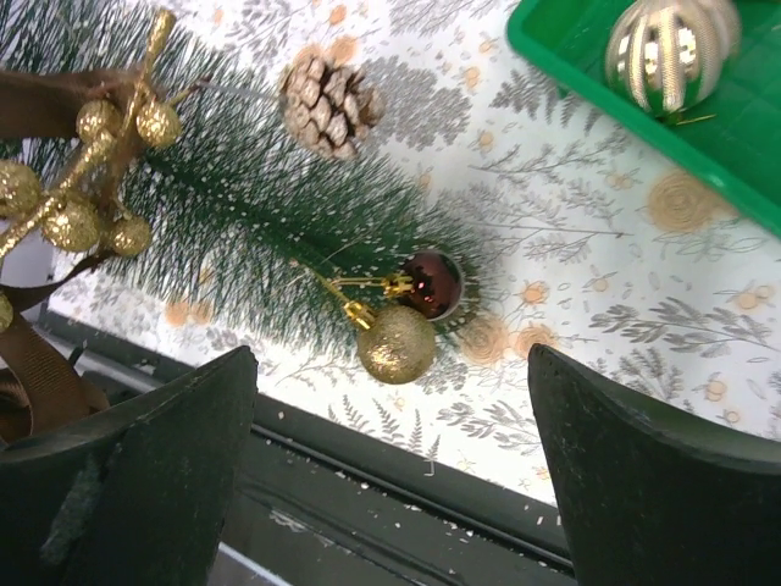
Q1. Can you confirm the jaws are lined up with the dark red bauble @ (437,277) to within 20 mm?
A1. No.

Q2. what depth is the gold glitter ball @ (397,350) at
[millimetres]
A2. It's 216 mm away.

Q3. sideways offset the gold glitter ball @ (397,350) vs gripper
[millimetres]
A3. 3 mm right.

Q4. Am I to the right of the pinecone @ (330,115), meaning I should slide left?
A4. Yes.

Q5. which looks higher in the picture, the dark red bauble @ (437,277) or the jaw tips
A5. The dark red bauble @ (437,277) is higher in the picture.

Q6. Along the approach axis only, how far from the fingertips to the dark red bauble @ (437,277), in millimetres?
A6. Roughly 74 mm ahead of the tips.

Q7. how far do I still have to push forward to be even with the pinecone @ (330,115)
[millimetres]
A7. I'd say 82 mm.

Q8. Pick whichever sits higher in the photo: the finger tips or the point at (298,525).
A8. In the photo, the finger tips appear higher than the point at (298,525).

